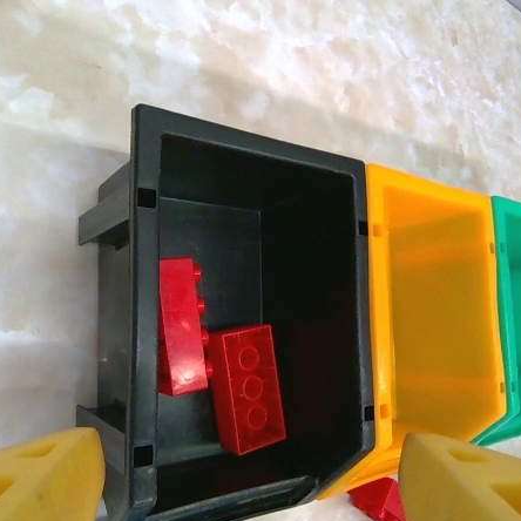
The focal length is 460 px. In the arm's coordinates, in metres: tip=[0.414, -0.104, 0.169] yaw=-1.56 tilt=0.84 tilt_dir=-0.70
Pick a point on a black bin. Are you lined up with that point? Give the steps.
Black bin: pixel (232, 153)
Spot straight below the gripper: (116, 412)
Error right in the image: about 0.043 m
Error up in the image: about 0.103 m
Image right, in the arm's axes = (cos(yaw), sin(yaw)) = (cos(-1.56), sin(-1.56)) = (0.011, -1.000)
Image up, in the arm's axes = (-sin(yaw), cos(yaw)) = (1.000, 0.011)
Move = error right * image right + error up * image up = 0.043 * (0.011, -1.000) + 0.103 * (1.000, 0.011) = (0.103, -0.042) m
New position = tip + move = (0.414, -0.104) + (0.103, -0.042) = (0.517, -0.146) m
Length of the move = sqrt(0.103^2 + (-0.042)^2) = 0.111 m
Lined up (within 0.02 m)? 0.111 >= 0.02, so no
